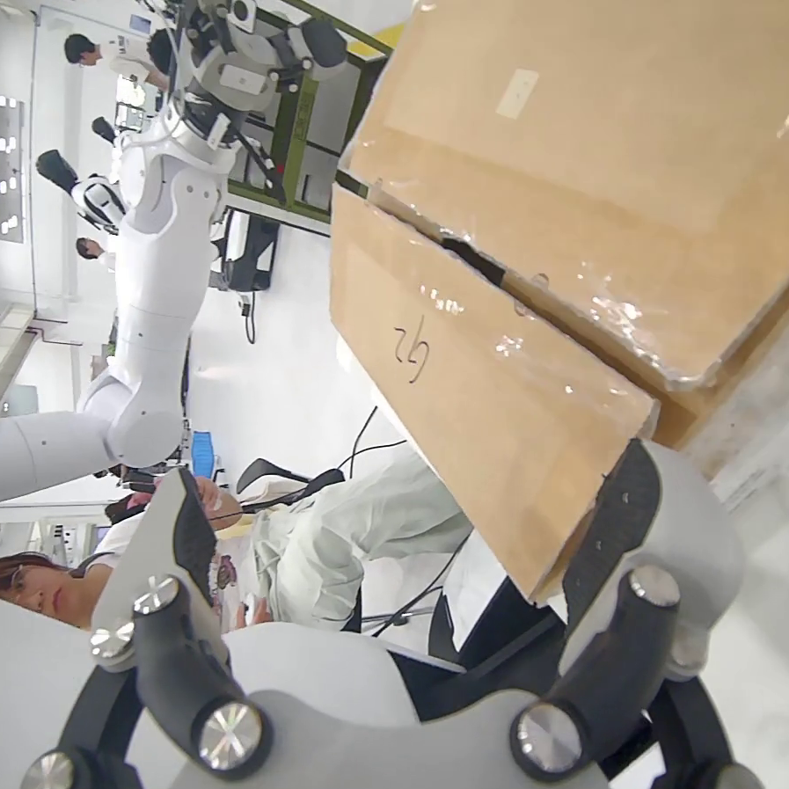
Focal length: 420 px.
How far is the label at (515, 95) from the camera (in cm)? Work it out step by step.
True span ≈ 2.3 cm
Endpoints: (505, 117), (528, 70)
Span in pixels = √((528 − 505)² + (117 − 70)²) = 52 px
Depth = focal length × true span ÷ span in pixels = 420 × 2.3 ÷ 52 = 18.6 cm
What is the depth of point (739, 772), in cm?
6.1
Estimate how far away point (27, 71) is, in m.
4.495
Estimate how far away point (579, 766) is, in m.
0.054
